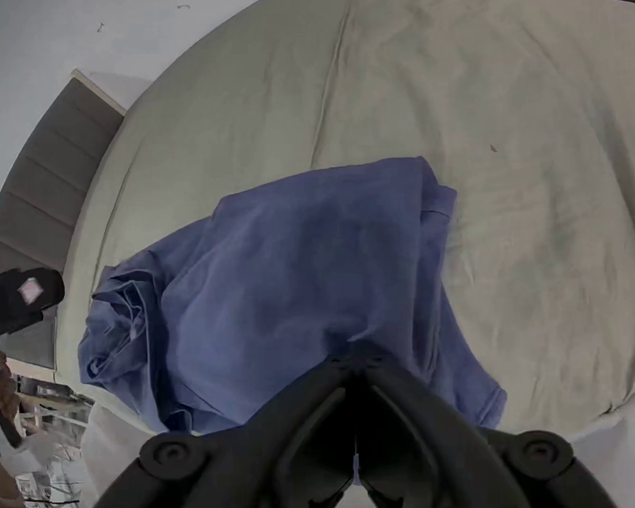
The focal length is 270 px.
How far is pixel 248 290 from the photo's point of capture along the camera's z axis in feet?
0.603

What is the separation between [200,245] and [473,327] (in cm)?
23.1

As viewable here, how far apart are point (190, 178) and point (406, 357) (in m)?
0.304

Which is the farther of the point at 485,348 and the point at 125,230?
the point at 125,230

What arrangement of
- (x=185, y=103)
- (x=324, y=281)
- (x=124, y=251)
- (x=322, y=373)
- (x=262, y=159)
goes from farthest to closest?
1. (x=185, y=103)
2. (x=124, y=251)
3. (x=262, y=159)
4. (x=324, y=281)
5. (x=322, y=373)

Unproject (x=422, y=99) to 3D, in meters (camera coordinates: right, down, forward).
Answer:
(0.082, -0.124, 0.179)

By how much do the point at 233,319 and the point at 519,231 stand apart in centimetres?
19.3

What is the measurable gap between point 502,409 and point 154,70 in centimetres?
141.7

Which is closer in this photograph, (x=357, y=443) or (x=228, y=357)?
(x=357, y=443)

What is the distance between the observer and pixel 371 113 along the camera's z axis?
0.646 ft

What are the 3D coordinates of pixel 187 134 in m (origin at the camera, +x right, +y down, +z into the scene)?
(-0.208, -0.180, 0.360)

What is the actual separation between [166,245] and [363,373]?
26.2cm

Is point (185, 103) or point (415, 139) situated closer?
point (415, 139)

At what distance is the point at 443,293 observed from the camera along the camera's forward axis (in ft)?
0.437

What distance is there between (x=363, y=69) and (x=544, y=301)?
25.5 cm

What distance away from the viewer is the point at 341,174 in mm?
175

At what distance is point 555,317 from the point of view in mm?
99

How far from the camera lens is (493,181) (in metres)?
0.136

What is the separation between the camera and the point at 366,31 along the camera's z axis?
0.249 m

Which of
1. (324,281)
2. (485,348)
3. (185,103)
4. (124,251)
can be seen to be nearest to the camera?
(485,348)

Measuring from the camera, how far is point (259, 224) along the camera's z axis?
0.661 feet

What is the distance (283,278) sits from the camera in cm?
17.5

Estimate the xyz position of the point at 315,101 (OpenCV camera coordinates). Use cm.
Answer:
(-0.6, -15.0, 23.6)
